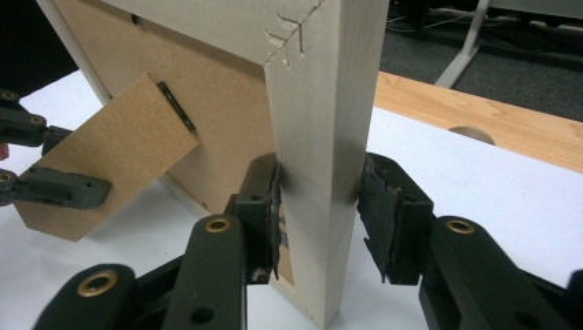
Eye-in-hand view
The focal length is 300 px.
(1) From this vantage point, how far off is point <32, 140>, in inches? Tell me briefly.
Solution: Point <32, 140> lies at roughly 8.7 inches from the camera.
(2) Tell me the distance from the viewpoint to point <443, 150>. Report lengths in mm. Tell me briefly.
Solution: Point <443, 150> sits 285 millimetres from the camera.
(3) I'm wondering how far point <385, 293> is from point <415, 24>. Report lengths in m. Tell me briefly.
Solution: Going straight from point <415, 24> to point <385, 293> covers 1.725 metres.
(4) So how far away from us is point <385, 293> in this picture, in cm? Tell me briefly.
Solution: In camera coordinates, point <385, 293> has a depth of 20.5 centimetres.
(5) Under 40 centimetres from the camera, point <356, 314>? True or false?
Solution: true
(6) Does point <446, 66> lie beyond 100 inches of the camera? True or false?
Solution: false
